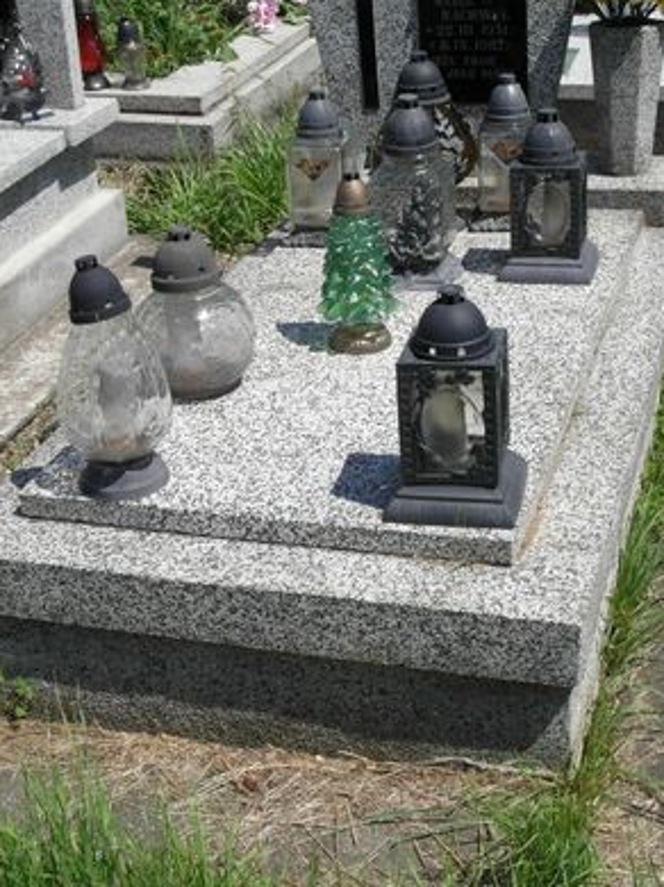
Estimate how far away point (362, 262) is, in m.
2.643
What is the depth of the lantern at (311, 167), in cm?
320.8
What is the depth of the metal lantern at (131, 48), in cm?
482.2
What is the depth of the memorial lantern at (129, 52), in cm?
482.2
